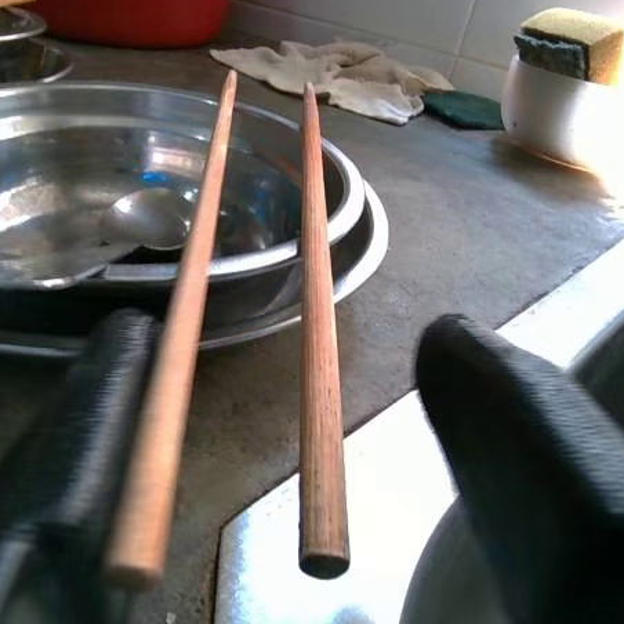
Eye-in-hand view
Along whichever side is longest, how long is the sponge? A rough figure will do.
Answer: ~0.06 m
